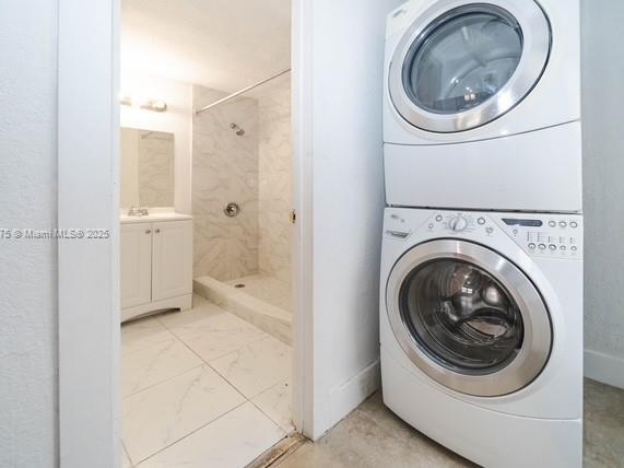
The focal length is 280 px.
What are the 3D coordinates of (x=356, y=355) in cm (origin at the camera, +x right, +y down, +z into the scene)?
(20, 54, 125)

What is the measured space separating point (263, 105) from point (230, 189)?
3.30 feet

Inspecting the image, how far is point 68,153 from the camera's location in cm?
53

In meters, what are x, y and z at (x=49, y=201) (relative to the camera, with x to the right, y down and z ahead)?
(-0.50, -0.06, 0.52)

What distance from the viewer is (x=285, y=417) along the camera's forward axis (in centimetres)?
117

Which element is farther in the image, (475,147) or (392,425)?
(392,425)

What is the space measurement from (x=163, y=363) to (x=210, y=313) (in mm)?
734

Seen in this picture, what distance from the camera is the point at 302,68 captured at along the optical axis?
39.9 inches

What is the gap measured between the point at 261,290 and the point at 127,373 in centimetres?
135

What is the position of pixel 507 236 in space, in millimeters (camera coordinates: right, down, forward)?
(574, 8, 848)

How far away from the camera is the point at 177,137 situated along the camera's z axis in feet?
8.65

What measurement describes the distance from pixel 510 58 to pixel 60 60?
120cm

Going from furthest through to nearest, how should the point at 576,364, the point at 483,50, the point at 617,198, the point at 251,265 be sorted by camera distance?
the point at 251,265 → the point at 617,198 → the point at 483,50 → the point at 576,364

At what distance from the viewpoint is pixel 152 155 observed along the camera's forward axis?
2497 millimetres

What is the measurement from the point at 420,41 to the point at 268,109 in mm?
2287

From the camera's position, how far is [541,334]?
0.80 metres

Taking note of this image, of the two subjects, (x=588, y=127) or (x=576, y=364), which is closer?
(x=576, y=364)

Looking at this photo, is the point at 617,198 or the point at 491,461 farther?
the point at 617,198

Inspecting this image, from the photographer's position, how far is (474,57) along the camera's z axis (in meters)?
1.03

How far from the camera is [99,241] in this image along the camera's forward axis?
573 mm

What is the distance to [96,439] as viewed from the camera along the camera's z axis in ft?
1.93

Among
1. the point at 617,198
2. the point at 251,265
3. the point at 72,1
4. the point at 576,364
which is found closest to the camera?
the point at 72,1

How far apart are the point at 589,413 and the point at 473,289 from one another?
84 cm
